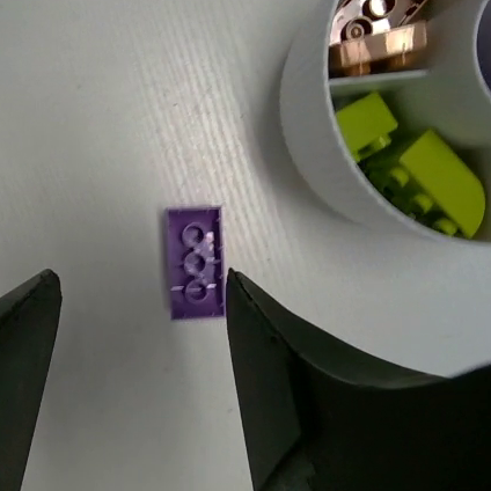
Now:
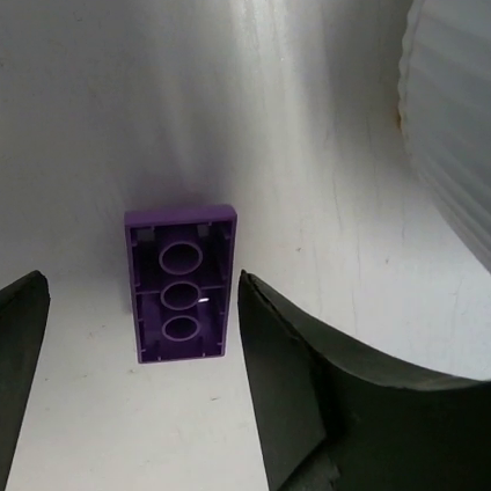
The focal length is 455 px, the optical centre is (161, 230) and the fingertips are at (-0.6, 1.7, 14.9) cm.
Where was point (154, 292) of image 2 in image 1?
[179, 261]
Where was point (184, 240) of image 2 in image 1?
[195, 221]
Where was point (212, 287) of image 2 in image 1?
[213, 258]
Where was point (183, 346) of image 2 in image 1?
[199, 307]
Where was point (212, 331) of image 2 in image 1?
[216, 295]
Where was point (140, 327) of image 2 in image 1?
[170, 289]
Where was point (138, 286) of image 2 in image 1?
[170, 252]
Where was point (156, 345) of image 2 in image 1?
[181, 305]
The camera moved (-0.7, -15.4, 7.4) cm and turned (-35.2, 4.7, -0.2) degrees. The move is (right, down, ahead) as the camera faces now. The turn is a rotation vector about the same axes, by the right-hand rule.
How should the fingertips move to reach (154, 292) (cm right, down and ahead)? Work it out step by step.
In image 1: (179, 261)
Lens distortion: small
Corrected for the turn = (179, 261) rotated by (35.2, -4.7, 0.2) degrees = (141, -47)
Disparity in y = -47 − 292 = -339 px
Pixels from centre = -47 − 230 = -277 px
Depth = (focal length × move down − pixels from centre × move ahead) / disparity = (455 × (-15.4) − (-277) × 7.4) / (-339) = (-7007 − (-2049.8)) / (-339) = -4957.2 / (-339) = 14.6 cm
Right of the camera = (x − centre x) × depth / focal length = (154 − 161) × 14.6 / 455 = -0.2 cm
Down from the camera = (y − centre y) × depth / focal length = (292 − 230) × 14.6 / 455 = 2.0 cm
Offset = (right, down, depth) − fingertips = (-0.2, 2.0, 14.6) − (-0.6, 1.7, 14.9) = (0.4, 0.3, -0.3) cm
Would closing now pinch that exact spot? yes
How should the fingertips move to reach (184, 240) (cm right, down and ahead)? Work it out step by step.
In image 1: (195, 221)
Lens distortion: small
Corrected for the turn = (195, 221) rotated by (35.2, -4.7, 0.2) degrees = (161, -104)
Disparity in y = -104 − 240 = -344 px
Pixels from centre = -104 − 230 = -334 px
Depth = (focal length × move down − pixels from centre × move ahead) / disparity = (455 × (-15.4) − (-334) × 7.4) / (-344) = (-7007 − (-2471.6)) / (-344) = -4535.4 / (-344) = 13.2 cm
Right of the camera = (x − centre x) × depth / focal length = (184 − 161) × 13.2 / 455 = 0.7 cm
Down from the camera = (y − centre y) × depth / focal length = (240 − 230) × 13.2 / 455 = 0.3 cm
Offset = (right, down, depth) − fingertips = (0.7, 0.3, 13.2) − (-0.6, 1.7, 14.9) = (1.3, -1.4, -1.7) cm
Would closing now pinch that exact spot? no
